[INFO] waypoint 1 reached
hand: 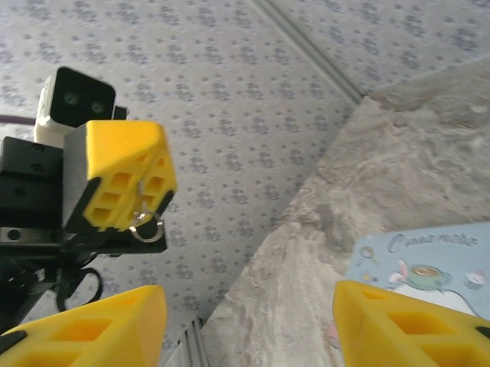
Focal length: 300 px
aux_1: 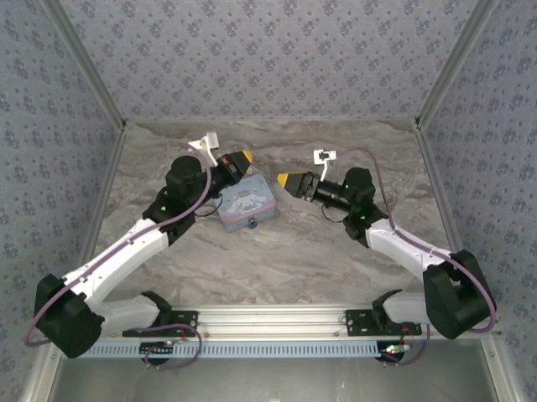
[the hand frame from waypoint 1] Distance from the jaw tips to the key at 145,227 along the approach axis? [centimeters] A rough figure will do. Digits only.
8
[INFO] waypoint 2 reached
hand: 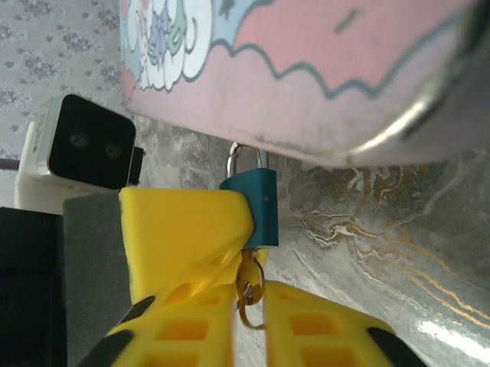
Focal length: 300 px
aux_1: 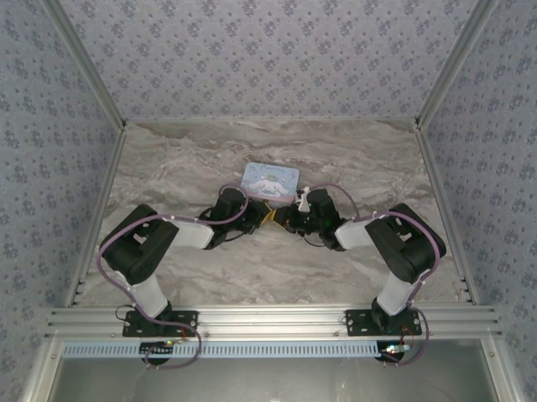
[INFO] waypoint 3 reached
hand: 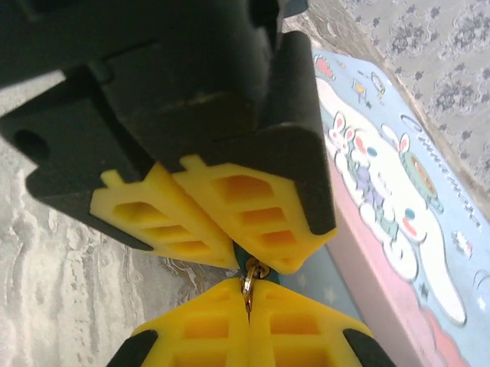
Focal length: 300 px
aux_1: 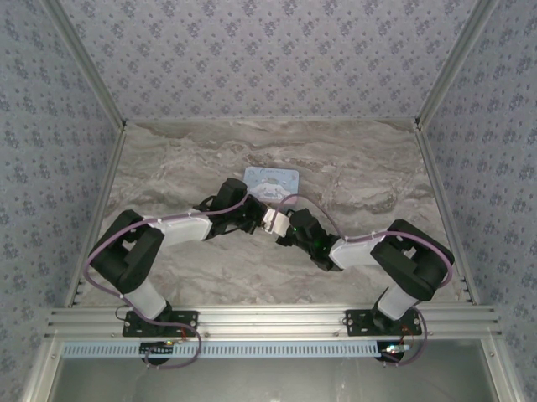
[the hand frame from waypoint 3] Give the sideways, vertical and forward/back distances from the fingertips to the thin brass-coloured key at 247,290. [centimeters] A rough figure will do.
left by 0, up by 1, back by 1
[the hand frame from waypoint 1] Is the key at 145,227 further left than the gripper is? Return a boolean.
True
